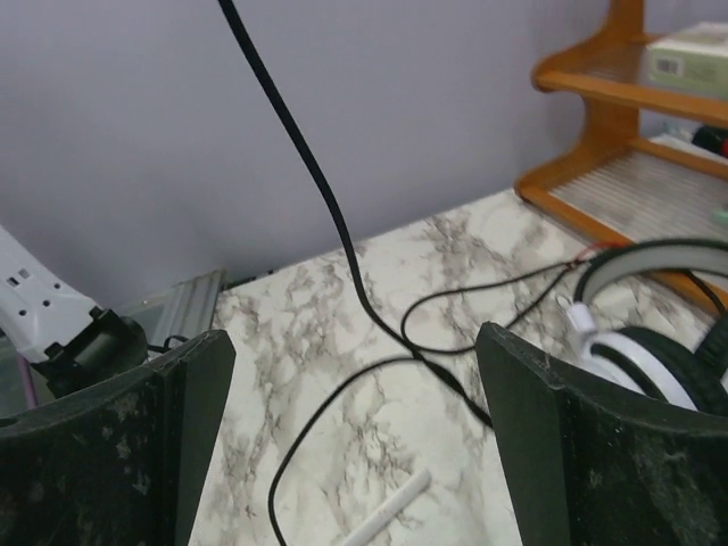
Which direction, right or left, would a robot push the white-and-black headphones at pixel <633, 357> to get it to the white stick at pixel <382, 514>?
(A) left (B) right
(A) left
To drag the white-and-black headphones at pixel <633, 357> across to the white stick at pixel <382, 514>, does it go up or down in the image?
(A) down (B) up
(A) down
